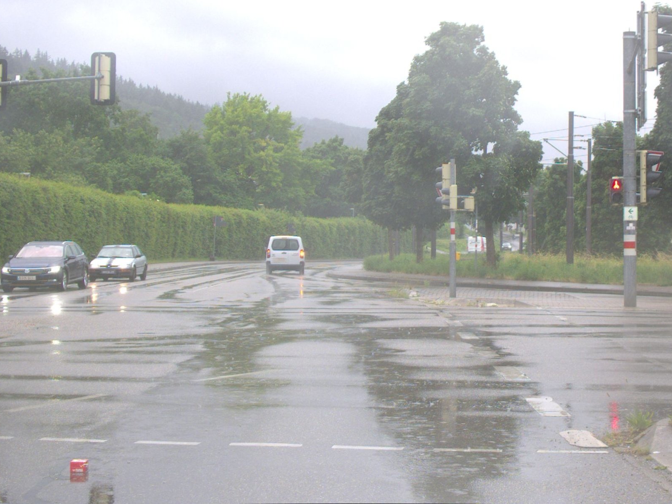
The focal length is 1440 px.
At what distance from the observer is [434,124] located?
5279cm

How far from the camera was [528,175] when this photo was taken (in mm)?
52823

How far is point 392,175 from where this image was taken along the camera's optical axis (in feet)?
209

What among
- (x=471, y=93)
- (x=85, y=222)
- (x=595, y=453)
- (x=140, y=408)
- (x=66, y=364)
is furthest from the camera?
(x=85, y=222)

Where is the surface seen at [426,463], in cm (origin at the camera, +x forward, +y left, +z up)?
(948, -59, -139)

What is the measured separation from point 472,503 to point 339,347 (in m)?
11.1

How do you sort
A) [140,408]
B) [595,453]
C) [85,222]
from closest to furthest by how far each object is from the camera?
[595,453] → [140,408] → [85,222]

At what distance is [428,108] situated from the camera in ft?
175

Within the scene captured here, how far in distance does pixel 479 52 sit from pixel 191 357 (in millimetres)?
37310

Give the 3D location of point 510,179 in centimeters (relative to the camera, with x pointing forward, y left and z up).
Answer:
(5182, -628, 259)

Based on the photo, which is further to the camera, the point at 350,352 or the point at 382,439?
the point at 350,352

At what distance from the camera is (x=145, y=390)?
45.2ft

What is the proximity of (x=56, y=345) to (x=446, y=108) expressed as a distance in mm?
35156

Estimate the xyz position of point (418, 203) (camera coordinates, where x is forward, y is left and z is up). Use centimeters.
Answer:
(6334, -362, 211)

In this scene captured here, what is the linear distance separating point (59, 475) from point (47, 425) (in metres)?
2.35

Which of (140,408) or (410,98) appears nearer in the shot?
(140,408)

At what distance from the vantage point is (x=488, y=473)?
891 cm

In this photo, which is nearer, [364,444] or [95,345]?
[364,444]

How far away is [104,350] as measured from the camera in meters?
18.9

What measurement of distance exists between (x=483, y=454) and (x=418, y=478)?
1.10 metres

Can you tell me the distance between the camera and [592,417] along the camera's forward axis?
469 inches

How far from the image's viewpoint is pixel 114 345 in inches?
761

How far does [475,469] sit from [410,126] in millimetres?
44457
